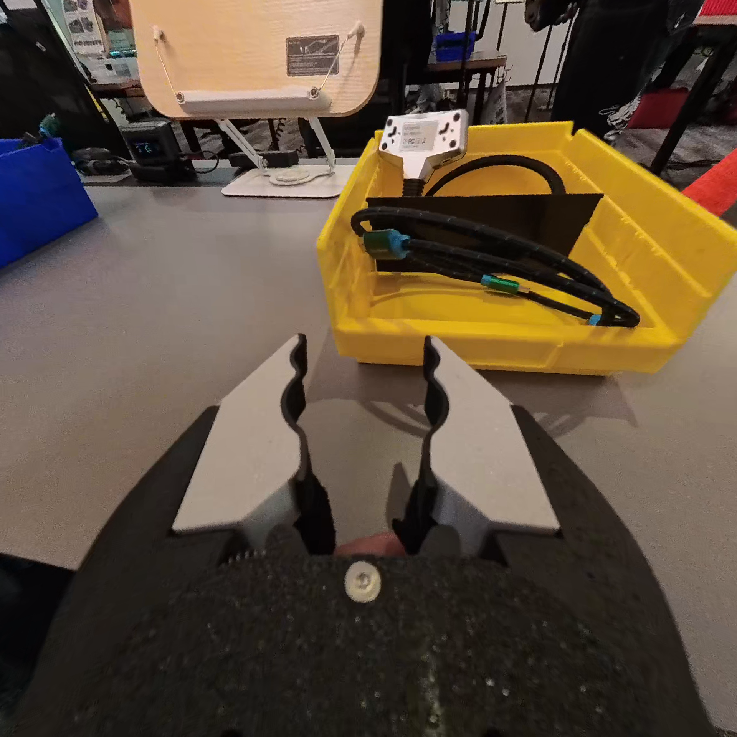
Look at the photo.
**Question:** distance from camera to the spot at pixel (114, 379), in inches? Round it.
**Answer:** In camera coordinates, the spot at pixel (114, 379) has a depth of 10 inches.

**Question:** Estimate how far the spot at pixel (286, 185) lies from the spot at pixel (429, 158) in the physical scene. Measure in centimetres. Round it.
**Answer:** The vector from the spot at pixel (429, 158) to the spot at pixel (286, 185) has a length of 32 centimetres.

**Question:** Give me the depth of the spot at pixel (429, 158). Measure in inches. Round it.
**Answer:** The camera is separated from the spot at pixel (429, 158) by 13 inches.

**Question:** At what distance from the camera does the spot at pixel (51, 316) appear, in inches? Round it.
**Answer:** The spot at pixel (51, 316) lies at roughly 13 inches from the camera.

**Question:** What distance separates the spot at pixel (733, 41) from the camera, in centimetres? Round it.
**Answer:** Relative to the camera, the spot at pixel (733, 41) sits at a depth of 158 centimetres.

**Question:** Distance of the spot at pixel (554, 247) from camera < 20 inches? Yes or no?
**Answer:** Yes.

